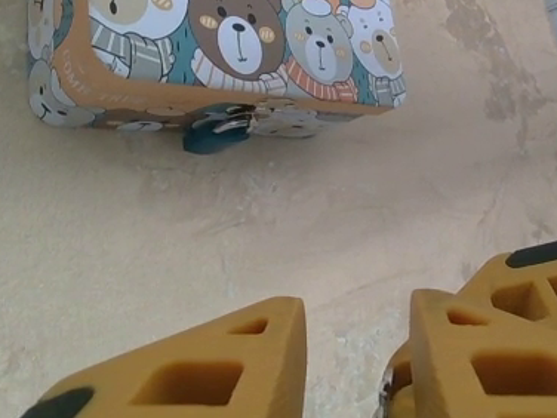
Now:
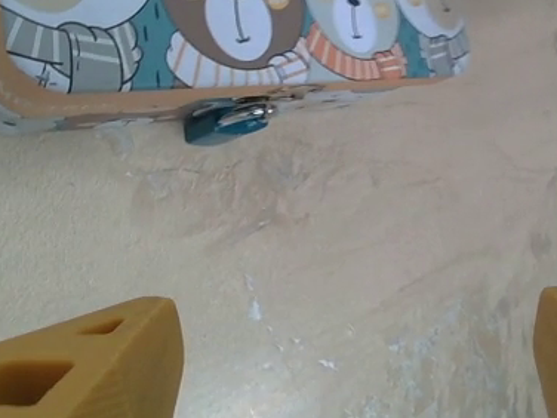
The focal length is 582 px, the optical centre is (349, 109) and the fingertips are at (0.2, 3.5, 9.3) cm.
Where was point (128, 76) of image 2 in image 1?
[165, 72]
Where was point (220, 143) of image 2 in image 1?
[210, 153]
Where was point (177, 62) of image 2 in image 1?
[197, 68]
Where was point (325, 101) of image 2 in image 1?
[294, 126]
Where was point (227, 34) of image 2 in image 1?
[231, 54]
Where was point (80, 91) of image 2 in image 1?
[135, 77]
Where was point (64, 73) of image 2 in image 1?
[126, 64]
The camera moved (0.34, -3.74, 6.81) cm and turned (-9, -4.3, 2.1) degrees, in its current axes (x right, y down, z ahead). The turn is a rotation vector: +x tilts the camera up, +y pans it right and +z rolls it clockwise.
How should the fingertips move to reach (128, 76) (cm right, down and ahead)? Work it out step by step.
In image 1: (165, 72)
Lens distortion: small
Without the rotation = (165, 72) rotated by (9, 4.3, -2.1) degrees = (206, -14)
Disparity in y = -14 − 76 = -90 px
Pixels from centre = -14 − 109 = -123 px
Depth = (focal length × move down − pixels from centre × move ahead) ÷ disparity = (582 × (-3.74) − (-123) × 6.81) ÷ (-90) = (-2176.68 − (-837.63)) ÷ (-90) = -1339.05 ÷ (-90) = 14.9 cm
Right of the camera = (x − centre x) × depth ÷ focal length = (128 − 349) × 14.9 ÷ 582 = -5.7 cm
Down from the camera = (y − centre y) × depth ÷ focal length = (76 − 109) × 14.9 ÷ 582 = -0.8 cm
From the fingertips = (right, down, depth) − fingertips = (-5.7, -0.8, 14.9) − (0.2, 3.5, 9.3) = (-5.9, -4.3, 5.6) cm
Between the fingers? no
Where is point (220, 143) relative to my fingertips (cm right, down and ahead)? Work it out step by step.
In image 1: (210, 153)
Lens distortion: small
Without the rotation = (210, 153) rotated by (9, 4.3, -2.1) degrees = (256, 66)
Disparity in y = 66 − 143 = -77 px
Pixels from centre = 66 − 109 = -43 px
Depth = (focal length × move down − pixels from centre × move ahead) ÷ disparity = (582 × (-3.74) − (-43) × 6.81) ÷ (-77) = (-2176.68 − (-292.83)) ÷ (-77) = -1883.85 ÷ (-77) = 24.5 cm
Right of the camera = (x − centre x) × depth ÷ focal length = (220 − 349) × 24.5 ÷ 582 = -5.4 cm
Down from the camera = (y − centre y) × depth ÷ focal length = (143 − 109) × 24.5 ÷ 582 = 1.4 cm
From the fingertips = (right, down, depth) − fingertips = (-5.4, 1.4, 24.5) − (0.2, 3.5, 9.3) = (-5.6, -2.1, 15.2) cm
Between the fingers? no
